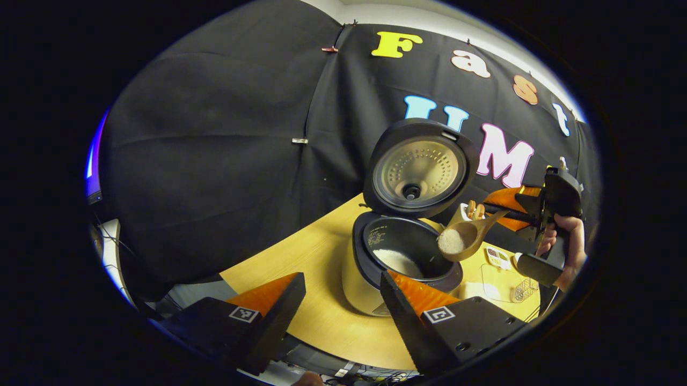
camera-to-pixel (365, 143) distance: 845 millimetres.
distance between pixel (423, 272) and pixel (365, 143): 725 millimetres.
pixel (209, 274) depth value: 606 millimetres.
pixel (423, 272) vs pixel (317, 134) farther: Pixel (317, 134).
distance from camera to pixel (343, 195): 977 millimetres.
